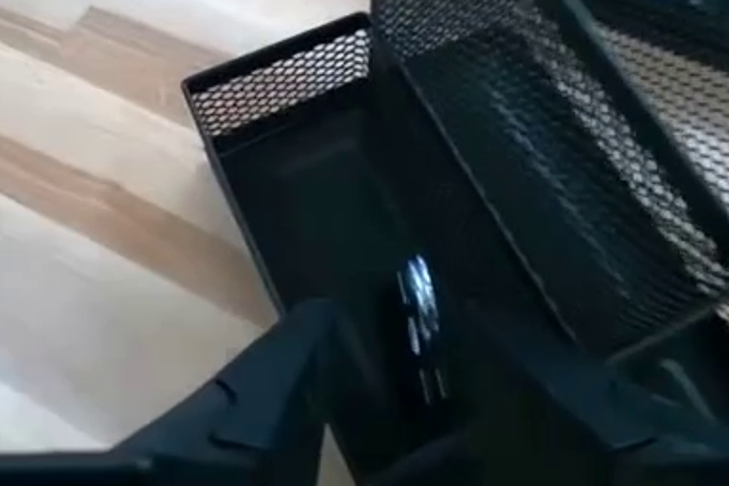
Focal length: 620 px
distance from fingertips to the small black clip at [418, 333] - 54 mm
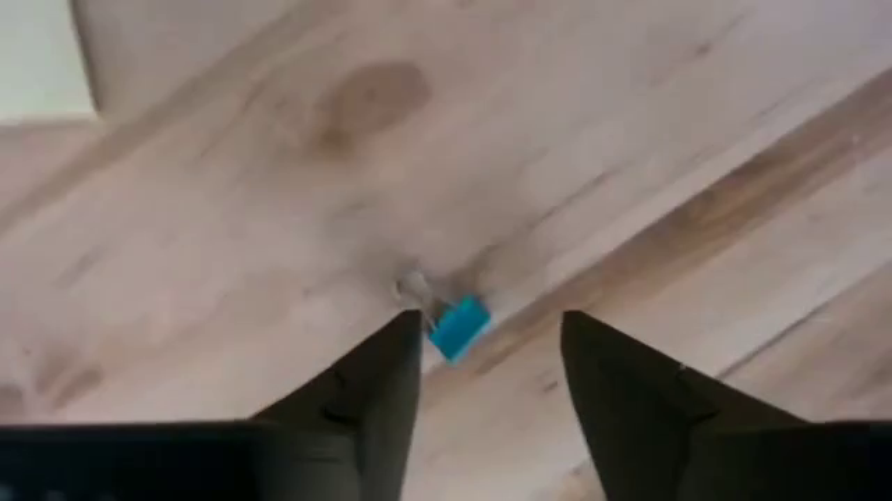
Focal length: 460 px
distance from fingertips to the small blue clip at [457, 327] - 10 mm
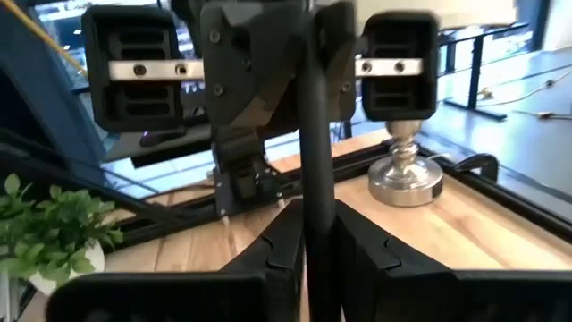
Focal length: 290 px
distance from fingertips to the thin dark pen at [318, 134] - 33 mm
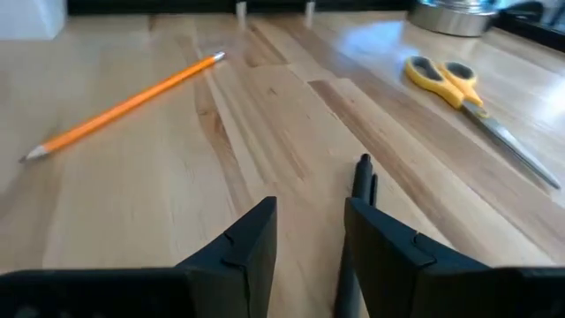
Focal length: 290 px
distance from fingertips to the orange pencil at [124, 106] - 170 mm
